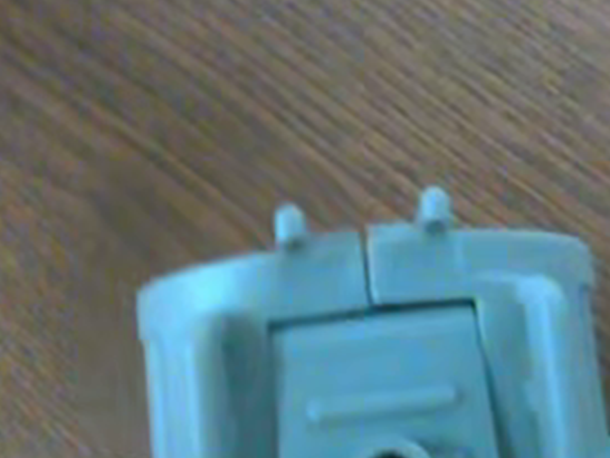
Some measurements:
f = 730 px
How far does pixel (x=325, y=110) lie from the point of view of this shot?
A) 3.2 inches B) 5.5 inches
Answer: B) 5.5 inches
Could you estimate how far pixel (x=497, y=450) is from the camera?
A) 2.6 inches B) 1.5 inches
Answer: A) 2.6 inches
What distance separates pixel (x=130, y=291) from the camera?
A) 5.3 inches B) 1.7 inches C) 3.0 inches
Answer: A) 5.3 inches
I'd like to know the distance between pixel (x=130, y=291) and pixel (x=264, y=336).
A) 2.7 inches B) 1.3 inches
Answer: A) 2.7 inches
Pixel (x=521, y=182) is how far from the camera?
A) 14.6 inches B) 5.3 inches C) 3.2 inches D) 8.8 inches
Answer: B) 5.3 inches
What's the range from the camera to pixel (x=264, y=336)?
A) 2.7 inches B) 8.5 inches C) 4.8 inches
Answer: A) 2.7 inches
